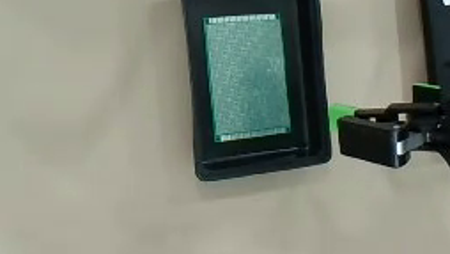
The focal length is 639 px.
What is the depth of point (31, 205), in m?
0.542
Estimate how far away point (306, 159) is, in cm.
62.2
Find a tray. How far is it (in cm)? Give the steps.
Location: (309, 68)
Edge pixels: (190, 77), (322, 67)
Span in the image = √((322 − 190)² + (77 − 67)²) = 132 px
Real span ≈ 12.9 cm
Distance = focal length × real span ÷ span in the image = 639 × 12.9 ÷ 132 = 62.4 cm
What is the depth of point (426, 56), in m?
0.708
